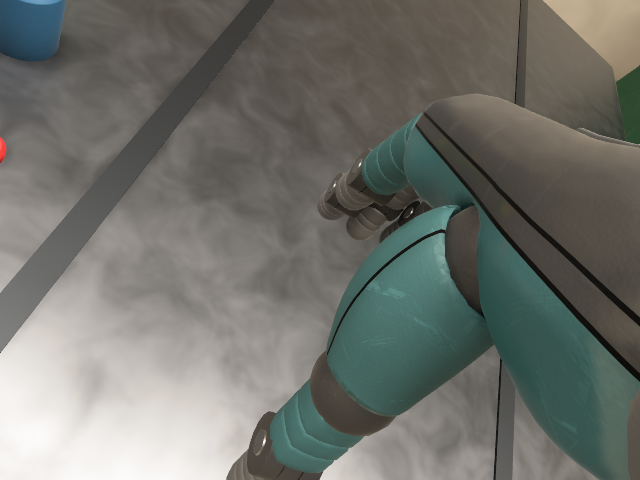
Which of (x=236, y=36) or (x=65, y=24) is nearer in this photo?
(x=65, y=24)

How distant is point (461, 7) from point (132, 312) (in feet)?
3.04

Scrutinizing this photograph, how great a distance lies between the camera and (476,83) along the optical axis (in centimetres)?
88.7

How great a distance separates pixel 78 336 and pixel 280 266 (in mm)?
190

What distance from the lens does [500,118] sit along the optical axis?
0.10 m

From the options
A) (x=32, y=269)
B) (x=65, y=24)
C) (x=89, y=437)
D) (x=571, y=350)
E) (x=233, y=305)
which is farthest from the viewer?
(x=65, y=24)

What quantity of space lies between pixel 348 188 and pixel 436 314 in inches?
4.06

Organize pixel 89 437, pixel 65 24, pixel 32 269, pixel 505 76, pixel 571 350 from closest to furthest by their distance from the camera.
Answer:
1. pixel 571 350
2. pixel 89 437
3. pixel 32 269
4. pixel 65 24
5. pixel 505 76

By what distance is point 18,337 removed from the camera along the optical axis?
0.34 meters

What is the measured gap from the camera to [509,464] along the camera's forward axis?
1.716ft

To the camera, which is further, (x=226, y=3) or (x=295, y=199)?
(x=226, y=3)

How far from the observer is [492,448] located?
0.52 m

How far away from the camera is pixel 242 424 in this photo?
393mm

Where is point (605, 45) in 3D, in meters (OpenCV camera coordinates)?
(2.139, -1.457, 3.660)

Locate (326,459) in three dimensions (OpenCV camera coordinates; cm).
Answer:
(0.2, 5.5, 12.3)

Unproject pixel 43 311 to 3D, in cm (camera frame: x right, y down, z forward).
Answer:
(-19.9, 5.2, 35.2)

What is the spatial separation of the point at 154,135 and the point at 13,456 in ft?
0.94

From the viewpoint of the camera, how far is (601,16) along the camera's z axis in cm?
352.5

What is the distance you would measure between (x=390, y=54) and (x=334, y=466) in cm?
60.8

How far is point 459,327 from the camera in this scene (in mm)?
88

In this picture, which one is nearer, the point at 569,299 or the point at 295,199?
the point at 569,299

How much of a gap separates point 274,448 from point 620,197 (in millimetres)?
100

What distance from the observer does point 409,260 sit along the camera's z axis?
3.58 inches
